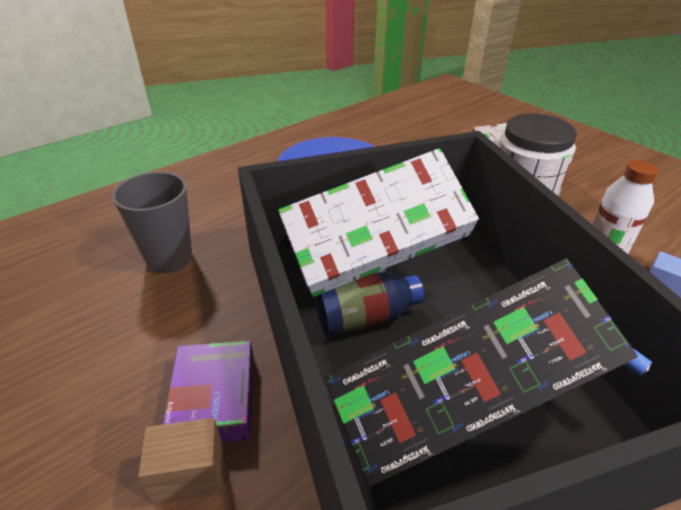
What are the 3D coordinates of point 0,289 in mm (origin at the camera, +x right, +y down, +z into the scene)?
(-389, 39, 552)

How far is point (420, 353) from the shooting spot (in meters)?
0.345

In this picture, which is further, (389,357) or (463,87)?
(463,87)

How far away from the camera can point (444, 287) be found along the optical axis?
1.823 feet

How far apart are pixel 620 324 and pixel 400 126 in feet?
1.816

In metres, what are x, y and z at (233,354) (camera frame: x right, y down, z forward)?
(-0.100, 0.093, 0.451)

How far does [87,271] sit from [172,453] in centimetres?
30.9

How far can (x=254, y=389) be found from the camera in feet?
1.487

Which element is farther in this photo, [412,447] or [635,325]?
[635,325]

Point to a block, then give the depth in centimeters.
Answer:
(182,460), 35.3 centimeters

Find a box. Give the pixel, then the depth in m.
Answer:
[214, 387], 0.424 m

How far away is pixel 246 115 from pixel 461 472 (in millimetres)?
2628

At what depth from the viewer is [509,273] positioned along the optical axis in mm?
574

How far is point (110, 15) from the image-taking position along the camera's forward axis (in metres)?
2.350

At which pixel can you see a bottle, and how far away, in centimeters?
[367, 302], 47.4 centimeters

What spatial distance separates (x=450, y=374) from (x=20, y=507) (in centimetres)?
34.1

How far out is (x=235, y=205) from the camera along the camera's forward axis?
2.239 feet

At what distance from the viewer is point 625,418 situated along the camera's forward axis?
0.431 meters

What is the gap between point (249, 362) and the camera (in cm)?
44.4

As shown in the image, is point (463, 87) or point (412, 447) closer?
point (412, 447)
